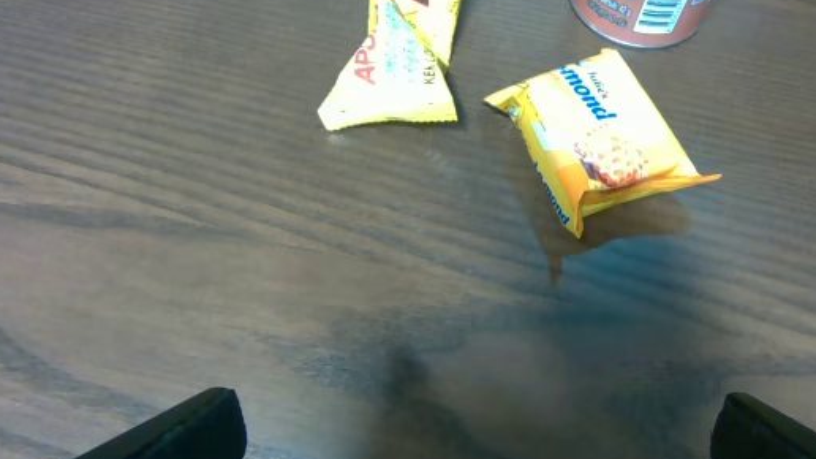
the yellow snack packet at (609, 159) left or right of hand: right
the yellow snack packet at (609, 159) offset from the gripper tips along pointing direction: 109 mm
